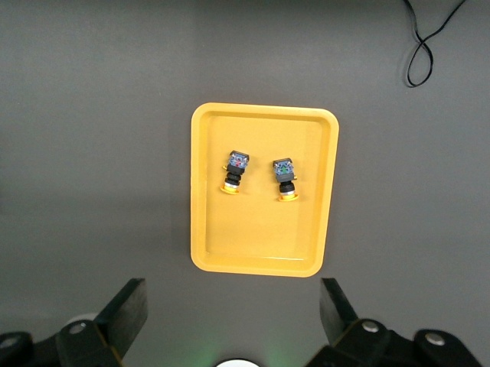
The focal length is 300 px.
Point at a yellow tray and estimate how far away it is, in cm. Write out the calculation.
Location: (247, 232)
Edges: (256, 274), (266, 106)
Size in pixels = sqrt((266 - 256)**2 + (274 - 106)**2) = 168 px
Actual size ~ 33.3 cm
Distance from the camera = focal length * actual size / size in pixels = 300 * 33.3 / 168 = 59.5 cm
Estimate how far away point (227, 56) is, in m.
0.531
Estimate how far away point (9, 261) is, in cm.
65.0
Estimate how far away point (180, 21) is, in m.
0.521
